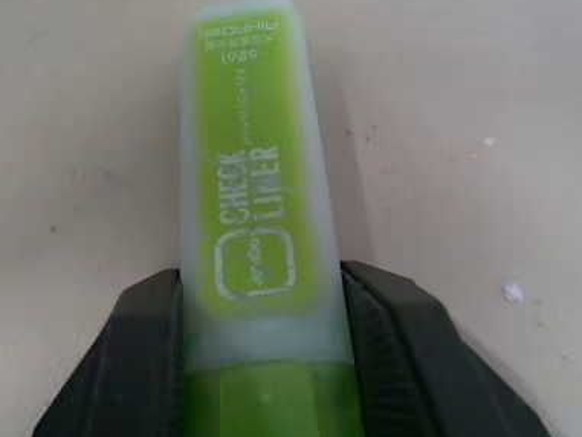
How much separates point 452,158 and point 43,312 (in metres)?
0.081

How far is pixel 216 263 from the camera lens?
0.286ft

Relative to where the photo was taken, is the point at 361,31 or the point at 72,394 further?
the point at 361,31

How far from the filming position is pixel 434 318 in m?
0.075

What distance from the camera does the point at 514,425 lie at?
0.064 meters

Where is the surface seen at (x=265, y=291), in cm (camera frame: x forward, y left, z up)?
(8.5, 0.4, -1.0)

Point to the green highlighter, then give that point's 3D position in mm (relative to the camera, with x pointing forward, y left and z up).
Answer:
(258, 310), at (84, 5, -13)

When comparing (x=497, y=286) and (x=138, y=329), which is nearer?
(x=138, y=329)

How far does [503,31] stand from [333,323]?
82mm

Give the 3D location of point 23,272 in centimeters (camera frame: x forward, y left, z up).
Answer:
(10.7, 5.0, -1.0)

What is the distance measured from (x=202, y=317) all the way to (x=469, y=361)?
3.6 centimetres

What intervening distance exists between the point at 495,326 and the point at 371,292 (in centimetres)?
3.2

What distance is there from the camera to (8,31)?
136mm

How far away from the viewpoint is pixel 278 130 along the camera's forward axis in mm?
98

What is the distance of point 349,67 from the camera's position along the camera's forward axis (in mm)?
128

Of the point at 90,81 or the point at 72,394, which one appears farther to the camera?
the point at 90,81

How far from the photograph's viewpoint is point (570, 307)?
0.105 meters

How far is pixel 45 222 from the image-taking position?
0.111 metres
